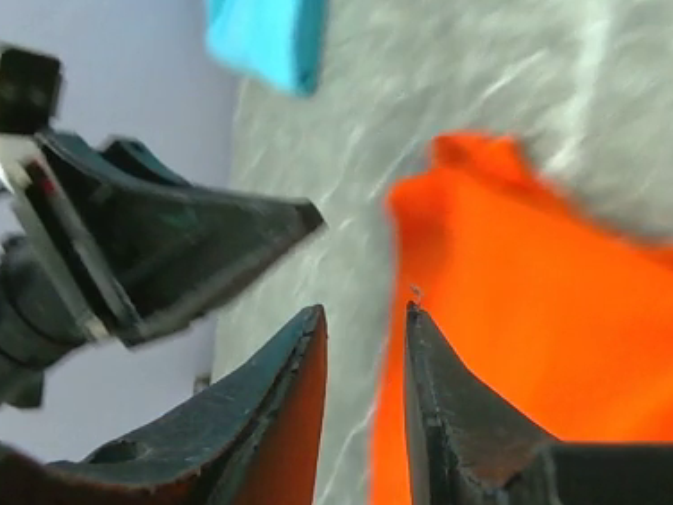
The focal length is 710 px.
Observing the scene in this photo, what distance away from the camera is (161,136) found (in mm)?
731

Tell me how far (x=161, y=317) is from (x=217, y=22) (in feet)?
1.355

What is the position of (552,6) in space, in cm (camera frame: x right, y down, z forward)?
(8.7, -10.0, 27.6)

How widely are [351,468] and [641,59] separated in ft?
1.067

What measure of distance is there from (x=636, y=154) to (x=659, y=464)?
22.8cm

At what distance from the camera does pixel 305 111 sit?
531 mm

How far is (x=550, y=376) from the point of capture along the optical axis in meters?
0.246

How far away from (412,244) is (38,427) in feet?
2.081

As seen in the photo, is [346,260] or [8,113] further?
[346,260]

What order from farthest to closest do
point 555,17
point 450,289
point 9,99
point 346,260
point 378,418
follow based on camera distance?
1. point 346,260
2. point 378,418
3. point 9,99
4. point 450,289
5. point 555,17

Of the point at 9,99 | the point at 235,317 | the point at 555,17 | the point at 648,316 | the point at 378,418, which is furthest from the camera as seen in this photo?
the point at 235,317

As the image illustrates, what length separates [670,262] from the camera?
0.681ft

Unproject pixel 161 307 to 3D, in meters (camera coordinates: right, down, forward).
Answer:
(-0.075, 0.023, 0.311)

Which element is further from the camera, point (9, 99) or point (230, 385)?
point (9, 99)

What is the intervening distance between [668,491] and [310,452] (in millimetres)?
115

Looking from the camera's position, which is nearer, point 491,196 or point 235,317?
point 491,196

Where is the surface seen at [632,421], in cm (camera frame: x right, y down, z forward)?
(9.1, 5.2, 21.1)

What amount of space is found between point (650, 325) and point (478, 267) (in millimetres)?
96

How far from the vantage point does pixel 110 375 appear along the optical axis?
82.3 cm

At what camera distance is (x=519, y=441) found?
3.08 inches

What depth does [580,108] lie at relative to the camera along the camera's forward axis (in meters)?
0.262

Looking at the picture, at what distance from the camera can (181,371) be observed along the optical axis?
85.5 centimetres

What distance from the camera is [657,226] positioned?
230 mm
